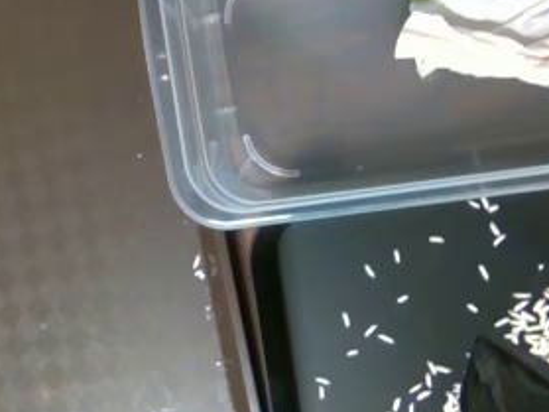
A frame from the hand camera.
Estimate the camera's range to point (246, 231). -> 31.2 cm
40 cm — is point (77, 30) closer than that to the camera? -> Yes
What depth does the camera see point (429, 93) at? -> 30.4 cm
